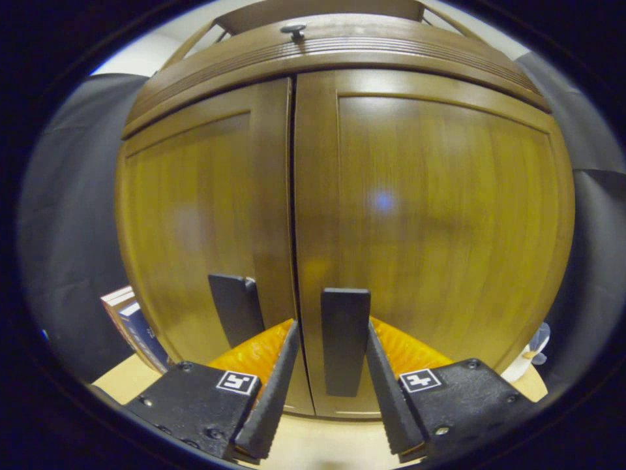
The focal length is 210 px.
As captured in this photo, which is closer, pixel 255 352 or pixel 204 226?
pixel 255 352

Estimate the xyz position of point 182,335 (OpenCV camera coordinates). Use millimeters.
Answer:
(-183, 154, 216)

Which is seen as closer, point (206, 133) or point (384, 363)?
point (384, 363)

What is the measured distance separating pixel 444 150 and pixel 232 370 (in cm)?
20.9

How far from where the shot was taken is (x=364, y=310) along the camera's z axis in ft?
0.410

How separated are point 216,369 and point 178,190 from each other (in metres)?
0.172

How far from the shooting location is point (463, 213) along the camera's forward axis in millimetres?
130

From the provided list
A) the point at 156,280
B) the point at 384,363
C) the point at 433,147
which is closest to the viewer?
the point at 384,363

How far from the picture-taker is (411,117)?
0.405 ft

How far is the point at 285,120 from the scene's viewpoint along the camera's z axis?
0.134 m

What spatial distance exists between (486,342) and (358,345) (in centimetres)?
16.9

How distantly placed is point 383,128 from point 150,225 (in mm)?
251

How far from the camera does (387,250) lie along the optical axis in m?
0.145

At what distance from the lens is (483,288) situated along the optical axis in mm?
135

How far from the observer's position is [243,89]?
13.2 cm

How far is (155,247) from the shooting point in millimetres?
184

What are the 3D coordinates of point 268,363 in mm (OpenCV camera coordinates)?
(-24, 75, 88)

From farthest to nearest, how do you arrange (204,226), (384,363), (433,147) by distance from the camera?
1. (204,226)
2. (433,147)
3. (384,363)

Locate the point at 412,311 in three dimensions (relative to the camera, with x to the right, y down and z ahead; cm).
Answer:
(8.1, 7.1, 14.8)

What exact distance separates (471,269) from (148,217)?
0.324 meters

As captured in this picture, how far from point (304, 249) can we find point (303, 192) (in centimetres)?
4.6

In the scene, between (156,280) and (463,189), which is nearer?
(463,189)

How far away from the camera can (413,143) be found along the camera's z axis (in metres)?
0.129
